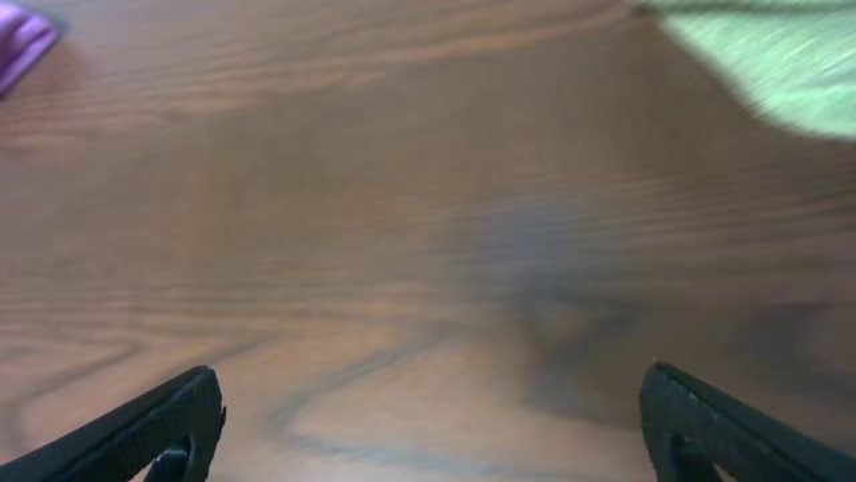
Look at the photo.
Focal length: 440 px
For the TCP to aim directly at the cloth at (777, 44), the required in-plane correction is 0.166 m to the right and 0.070 m up.
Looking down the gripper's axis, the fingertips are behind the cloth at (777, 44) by 0.153 m.
